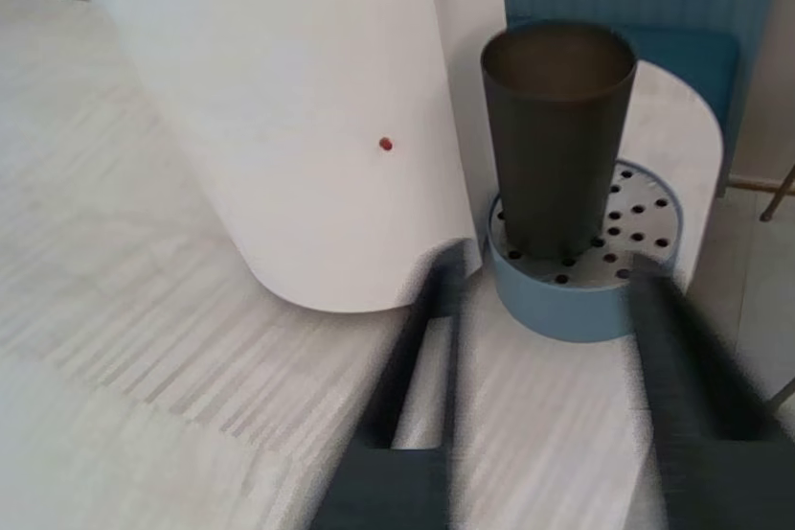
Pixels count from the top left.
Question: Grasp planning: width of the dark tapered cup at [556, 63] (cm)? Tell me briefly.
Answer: Side to side, the width of the dark tapered cup at [556, 63] is about 6.4 cm.

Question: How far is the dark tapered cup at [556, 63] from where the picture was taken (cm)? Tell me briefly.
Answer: The camera sees the dark tapered cup at [556, 63] at a depth of 33.6 cm.

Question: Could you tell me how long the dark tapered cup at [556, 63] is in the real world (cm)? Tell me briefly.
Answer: Along its longest axis, the dark tapered cup at [556, 63] measures 12.9 cm.

